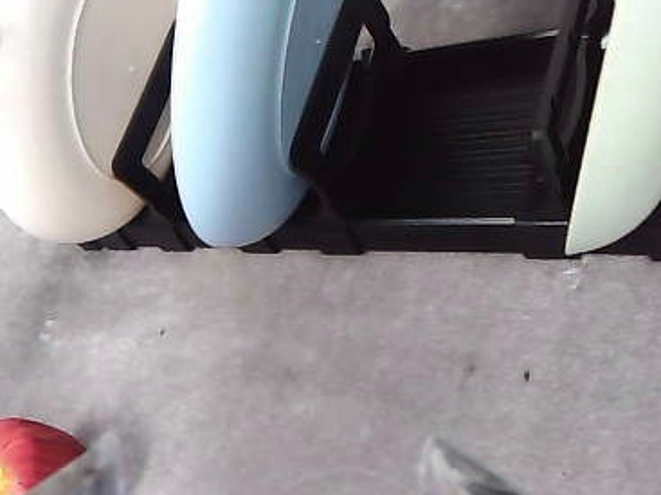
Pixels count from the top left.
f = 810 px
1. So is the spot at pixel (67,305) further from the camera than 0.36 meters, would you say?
yes
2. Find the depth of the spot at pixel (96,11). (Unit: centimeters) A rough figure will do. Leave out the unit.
40
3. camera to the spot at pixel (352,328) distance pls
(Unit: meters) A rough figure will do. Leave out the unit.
0.39
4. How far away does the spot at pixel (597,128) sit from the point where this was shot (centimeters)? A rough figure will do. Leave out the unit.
22
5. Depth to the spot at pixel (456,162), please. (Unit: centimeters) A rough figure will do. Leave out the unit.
41
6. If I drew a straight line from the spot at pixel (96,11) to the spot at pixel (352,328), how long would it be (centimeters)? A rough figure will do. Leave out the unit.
20
